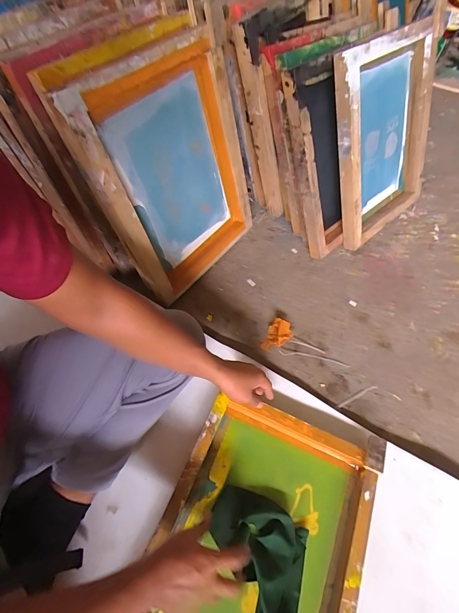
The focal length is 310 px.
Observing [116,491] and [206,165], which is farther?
[206,165]

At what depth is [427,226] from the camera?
3.257 feet

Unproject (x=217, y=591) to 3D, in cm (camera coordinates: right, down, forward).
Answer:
(-1.7, 40.4, 43.6)

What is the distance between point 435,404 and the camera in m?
0.717

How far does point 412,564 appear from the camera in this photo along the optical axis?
55.5 cm

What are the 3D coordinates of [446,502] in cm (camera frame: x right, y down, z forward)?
(42.6, 38.4, 60.3)

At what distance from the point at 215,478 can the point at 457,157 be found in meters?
1.380

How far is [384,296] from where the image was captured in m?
0.849

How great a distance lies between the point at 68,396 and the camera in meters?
0.523

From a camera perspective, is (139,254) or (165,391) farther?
(139,254)

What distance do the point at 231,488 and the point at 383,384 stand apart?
0.424 m

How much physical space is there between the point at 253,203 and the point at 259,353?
48.4 centimetres

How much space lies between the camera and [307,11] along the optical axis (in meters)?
0.780

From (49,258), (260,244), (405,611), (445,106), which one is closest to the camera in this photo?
(49,258)

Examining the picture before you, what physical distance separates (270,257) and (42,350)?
0.617 meters

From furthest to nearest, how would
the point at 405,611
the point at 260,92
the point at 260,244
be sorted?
the point at 260,244
the point at 260,92
the point at 405,611

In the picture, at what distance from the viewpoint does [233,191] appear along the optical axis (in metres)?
0.838

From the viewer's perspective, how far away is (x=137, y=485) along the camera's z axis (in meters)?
0.596

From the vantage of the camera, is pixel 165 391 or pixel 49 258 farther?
pixel 165 391

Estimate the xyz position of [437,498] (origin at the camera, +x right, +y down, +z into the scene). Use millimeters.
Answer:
(411, 379, 607)

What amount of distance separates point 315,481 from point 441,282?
668 millimetres

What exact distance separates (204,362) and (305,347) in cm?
32.7

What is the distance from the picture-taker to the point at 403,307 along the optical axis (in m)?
0.836
